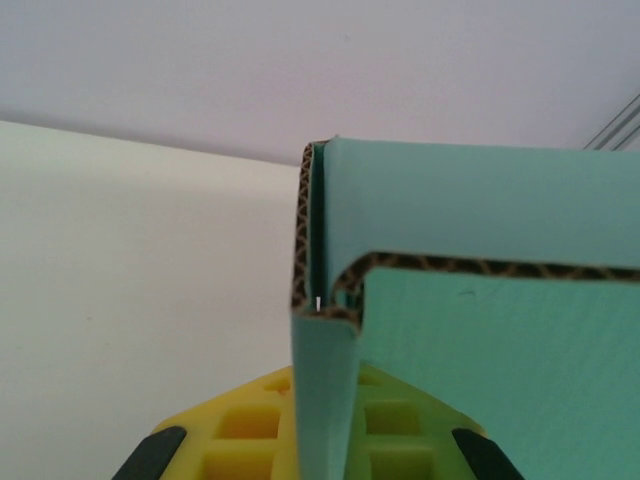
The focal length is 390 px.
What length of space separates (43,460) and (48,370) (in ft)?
0.176

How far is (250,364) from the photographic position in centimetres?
30.6

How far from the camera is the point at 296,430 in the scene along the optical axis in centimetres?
6.3

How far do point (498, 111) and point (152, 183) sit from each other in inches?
17.08

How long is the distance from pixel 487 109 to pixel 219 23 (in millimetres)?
344

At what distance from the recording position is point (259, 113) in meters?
0.442

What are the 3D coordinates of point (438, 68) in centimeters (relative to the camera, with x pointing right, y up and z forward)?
(13.7, 19.3, 43.9)

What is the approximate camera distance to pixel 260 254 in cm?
38.5

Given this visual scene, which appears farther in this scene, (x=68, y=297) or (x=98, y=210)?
(x=98, y=210)

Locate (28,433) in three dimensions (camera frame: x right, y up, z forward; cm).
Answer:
(-16.7, -11.2, 22.5)

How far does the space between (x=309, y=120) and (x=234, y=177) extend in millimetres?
111

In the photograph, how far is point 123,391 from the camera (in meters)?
0.259

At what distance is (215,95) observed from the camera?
414 mm

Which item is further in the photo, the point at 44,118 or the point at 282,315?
the point at 44,118

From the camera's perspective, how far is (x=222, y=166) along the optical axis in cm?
45.3

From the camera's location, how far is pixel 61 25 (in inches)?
13.18

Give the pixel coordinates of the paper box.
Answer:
(480, 340)

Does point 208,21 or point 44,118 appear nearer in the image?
point 208,21
